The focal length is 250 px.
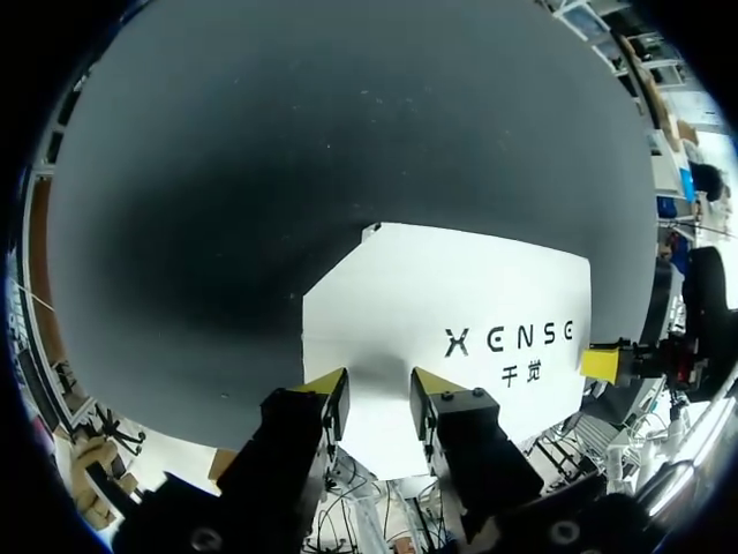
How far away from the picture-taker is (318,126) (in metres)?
0.14

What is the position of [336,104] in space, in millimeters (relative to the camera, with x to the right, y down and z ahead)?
(-31, -129, 136)

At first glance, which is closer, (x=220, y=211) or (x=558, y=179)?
(x=220, y=211)

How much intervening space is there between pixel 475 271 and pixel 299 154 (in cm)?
13.8

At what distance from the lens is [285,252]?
15.3cm

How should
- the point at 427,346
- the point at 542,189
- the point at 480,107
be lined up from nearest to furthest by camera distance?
the point at 427,346
the point at 480,107
the point at 542,189

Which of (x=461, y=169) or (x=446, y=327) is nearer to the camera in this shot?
(x=446, y=327)

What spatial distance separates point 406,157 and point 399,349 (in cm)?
12.8

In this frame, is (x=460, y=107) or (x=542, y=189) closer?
(x=460, y=107)

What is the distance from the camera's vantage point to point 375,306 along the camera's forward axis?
0.402 feet

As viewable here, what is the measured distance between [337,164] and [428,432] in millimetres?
160

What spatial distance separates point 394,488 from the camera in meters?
0.87

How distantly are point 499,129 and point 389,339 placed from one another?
19.6cm

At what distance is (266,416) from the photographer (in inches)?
2.80

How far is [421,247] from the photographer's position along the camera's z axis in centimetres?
13.3

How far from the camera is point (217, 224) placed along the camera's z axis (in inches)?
5.47

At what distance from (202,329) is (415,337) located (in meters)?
0.16

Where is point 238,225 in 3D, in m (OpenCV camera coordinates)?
(-0.097, -0.041, 0.142)

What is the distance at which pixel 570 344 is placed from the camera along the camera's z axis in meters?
0.15

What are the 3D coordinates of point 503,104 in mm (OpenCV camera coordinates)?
(115, -168, 156)

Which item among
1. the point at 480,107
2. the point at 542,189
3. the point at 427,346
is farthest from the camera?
the point at 542,189

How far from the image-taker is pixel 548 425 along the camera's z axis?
0.482 ft

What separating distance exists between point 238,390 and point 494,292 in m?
0.21
